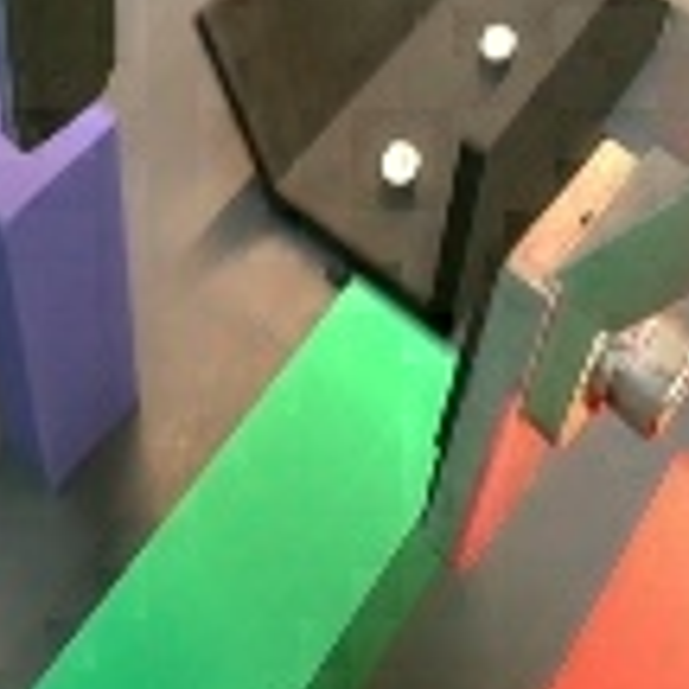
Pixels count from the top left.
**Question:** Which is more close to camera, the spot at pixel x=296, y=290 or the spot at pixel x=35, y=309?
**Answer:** The spot at pixel x=35, y=309.

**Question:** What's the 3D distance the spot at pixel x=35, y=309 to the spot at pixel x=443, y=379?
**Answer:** ~8.4 cm.

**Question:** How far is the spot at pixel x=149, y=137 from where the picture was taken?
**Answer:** ~29.5 cm.

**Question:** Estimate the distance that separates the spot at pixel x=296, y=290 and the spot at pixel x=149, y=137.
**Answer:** ~6.2 cm.

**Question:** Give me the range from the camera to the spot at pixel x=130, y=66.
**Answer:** ~31.1 cm.

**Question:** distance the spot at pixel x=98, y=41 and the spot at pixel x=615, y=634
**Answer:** ~11.4 cm.

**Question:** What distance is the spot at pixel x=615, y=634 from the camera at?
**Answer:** ~15.1 cm.

